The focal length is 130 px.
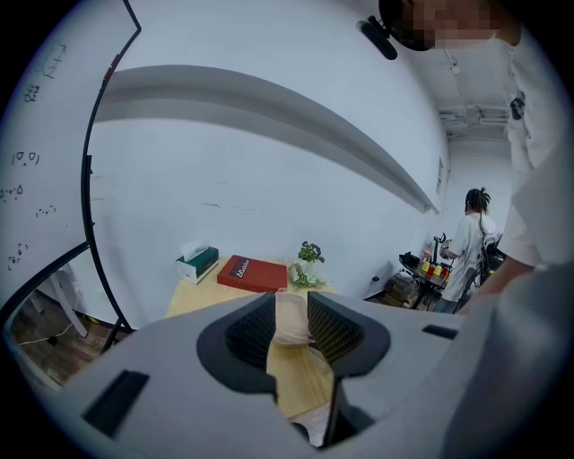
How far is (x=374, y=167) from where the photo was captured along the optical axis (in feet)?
2.69

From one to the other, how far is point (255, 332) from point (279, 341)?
0.26 m

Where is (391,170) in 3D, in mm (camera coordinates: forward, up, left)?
(868, 450, -821)

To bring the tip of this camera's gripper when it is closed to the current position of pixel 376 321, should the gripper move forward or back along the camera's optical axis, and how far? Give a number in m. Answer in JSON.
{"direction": "back", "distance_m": 0.055}

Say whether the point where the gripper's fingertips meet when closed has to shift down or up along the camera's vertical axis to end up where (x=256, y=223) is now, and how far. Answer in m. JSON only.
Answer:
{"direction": "up", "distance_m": 0.072}

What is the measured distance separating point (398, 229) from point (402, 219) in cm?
12.3

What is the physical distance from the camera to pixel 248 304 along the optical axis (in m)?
0.09

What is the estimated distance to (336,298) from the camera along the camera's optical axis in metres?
0.09

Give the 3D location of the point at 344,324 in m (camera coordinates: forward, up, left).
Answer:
(0.064, -0.055, -0.032)

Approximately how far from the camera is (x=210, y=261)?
46.4cm

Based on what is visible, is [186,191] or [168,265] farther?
[168,265]

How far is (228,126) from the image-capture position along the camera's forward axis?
454mm

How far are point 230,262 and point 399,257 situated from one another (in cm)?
153.8

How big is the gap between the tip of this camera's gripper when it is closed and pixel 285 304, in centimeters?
33.3

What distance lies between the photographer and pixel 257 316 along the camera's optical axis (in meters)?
0.08

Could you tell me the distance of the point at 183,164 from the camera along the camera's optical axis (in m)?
0.43

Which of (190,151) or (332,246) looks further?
(332,246)

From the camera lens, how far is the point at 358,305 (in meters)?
0.07

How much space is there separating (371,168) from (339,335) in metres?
1.05

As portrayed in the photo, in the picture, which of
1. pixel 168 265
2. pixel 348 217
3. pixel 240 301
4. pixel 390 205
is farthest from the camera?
pixel 390 205

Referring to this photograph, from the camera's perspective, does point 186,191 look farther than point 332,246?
No

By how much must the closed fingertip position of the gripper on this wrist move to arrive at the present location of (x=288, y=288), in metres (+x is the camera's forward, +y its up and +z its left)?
(0.381, -0.179, 0.005)

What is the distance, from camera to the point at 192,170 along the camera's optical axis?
1.496 feet

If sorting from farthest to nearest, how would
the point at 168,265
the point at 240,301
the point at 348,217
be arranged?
the point at 348,217 > the point at 168,265 > the point at 240,301

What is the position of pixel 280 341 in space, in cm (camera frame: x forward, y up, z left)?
(25.6, -26.1, 1.7)

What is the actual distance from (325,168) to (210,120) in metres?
0.59

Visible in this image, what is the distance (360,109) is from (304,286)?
87.1 centimetres
